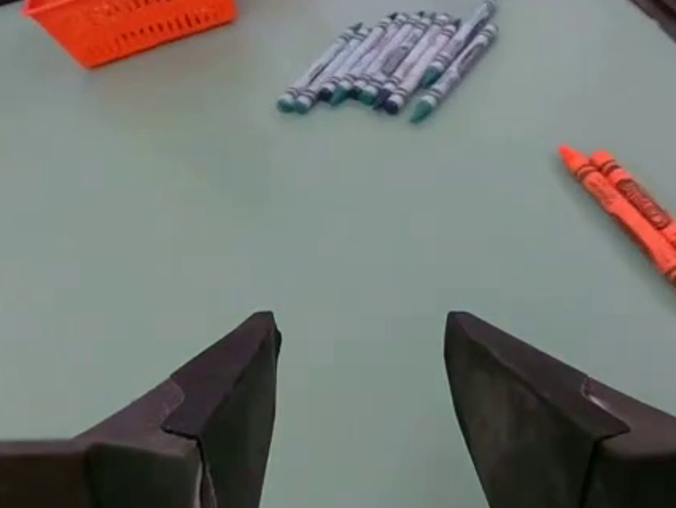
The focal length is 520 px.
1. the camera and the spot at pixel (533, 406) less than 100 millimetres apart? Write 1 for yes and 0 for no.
1
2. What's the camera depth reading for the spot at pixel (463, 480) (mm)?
175
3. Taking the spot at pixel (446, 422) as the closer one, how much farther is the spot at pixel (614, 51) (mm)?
111
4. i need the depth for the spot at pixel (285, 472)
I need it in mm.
186
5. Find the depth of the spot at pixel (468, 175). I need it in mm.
261
